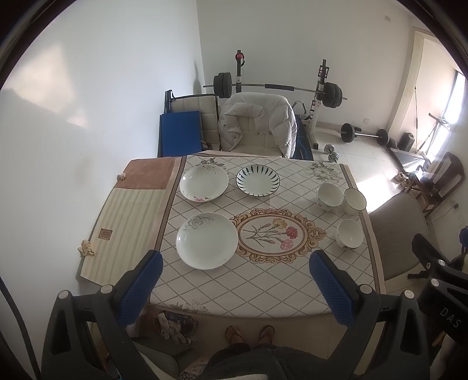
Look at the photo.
Does a 10 cm opening suffice to grasp the striped plate across its width? (Y/N) Answer: N
Can you estimate how far the white jacket at column 272, row 112 is from the small white bowl at column 350, row 235? Answer: ~97.1 cm
